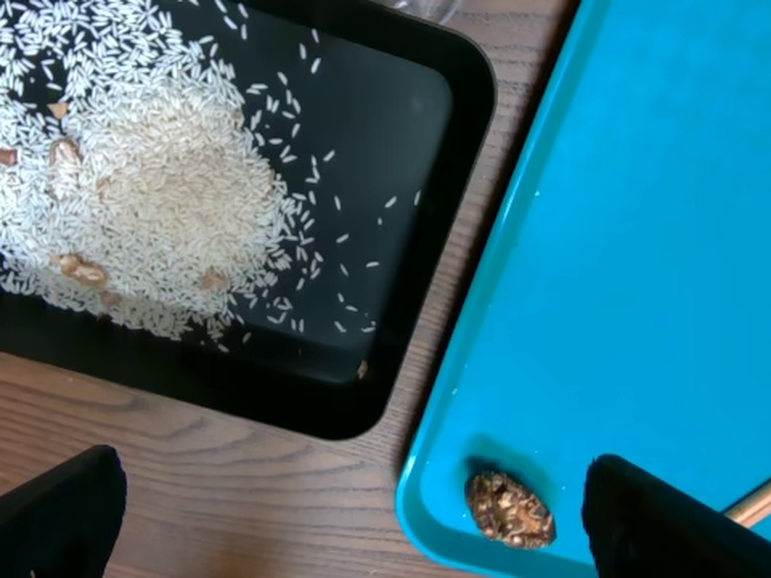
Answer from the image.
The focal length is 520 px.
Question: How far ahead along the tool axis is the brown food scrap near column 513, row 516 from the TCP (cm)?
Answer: 12.4 cm

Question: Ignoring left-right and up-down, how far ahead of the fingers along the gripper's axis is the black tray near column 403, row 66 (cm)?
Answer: 18.3 cm

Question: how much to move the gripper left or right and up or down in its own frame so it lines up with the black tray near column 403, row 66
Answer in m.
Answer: right by 0.022 m and up by 0.059 m

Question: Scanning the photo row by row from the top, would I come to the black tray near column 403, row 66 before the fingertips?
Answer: yes

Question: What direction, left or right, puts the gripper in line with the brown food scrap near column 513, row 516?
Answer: right

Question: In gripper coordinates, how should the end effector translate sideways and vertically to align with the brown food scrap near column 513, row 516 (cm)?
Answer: right by 8.4 cm and down by 15.7 cm

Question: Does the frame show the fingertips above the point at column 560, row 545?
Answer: yes

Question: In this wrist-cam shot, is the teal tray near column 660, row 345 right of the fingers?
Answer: yes

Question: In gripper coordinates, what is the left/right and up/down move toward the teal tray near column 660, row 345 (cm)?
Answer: right by 16.2 cm and down by 7.5 cm

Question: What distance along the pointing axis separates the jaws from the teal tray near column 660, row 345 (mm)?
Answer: 163 mm

